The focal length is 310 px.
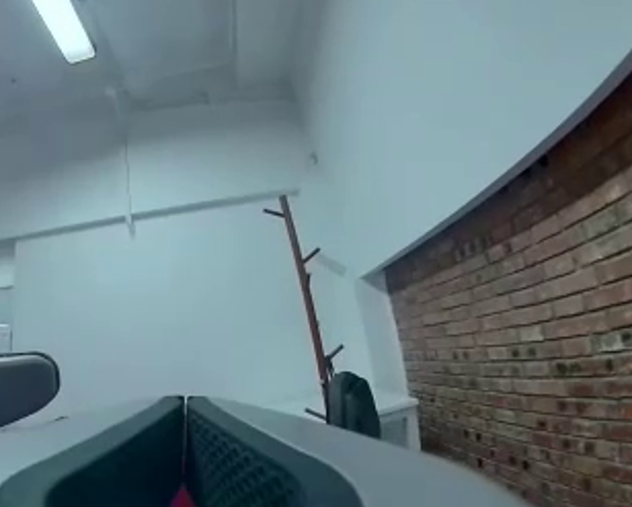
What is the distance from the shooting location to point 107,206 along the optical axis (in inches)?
68.46

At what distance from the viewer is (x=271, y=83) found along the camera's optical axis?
7.575 feet

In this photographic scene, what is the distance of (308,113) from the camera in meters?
2.15

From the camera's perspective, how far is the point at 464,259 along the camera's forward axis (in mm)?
1275

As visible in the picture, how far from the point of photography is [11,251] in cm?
155.6

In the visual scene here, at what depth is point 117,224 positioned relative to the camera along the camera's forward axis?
5.739 ft

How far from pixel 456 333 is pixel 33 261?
2510 mm

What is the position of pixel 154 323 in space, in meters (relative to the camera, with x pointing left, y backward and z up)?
(0.938, -1.657, -0.435)

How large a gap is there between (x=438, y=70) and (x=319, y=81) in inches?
41.90

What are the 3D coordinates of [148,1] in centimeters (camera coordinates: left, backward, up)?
(87.8, -140.2, 159.8)

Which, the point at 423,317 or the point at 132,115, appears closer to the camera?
the point at 423,317

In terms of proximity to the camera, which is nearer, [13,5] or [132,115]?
[13,5]

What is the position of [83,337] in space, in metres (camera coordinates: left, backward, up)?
(1.393, -1.503, -0.551)

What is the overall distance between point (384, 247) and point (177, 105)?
181.2cm

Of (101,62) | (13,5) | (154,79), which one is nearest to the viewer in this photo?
(13,5)

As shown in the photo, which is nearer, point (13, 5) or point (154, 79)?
point (13, 5)

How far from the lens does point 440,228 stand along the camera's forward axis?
124.5 cm

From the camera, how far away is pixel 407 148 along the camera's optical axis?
125.3cm

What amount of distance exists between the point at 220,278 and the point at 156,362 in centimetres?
65.0

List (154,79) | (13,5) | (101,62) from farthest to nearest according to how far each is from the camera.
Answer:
(154,79)
(101,62)
(13,5)

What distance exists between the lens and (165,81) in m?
1.99

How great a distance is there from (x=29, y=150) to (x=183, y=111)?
1340 millimetres

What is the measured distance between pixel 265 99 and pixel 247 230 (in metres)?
1.09
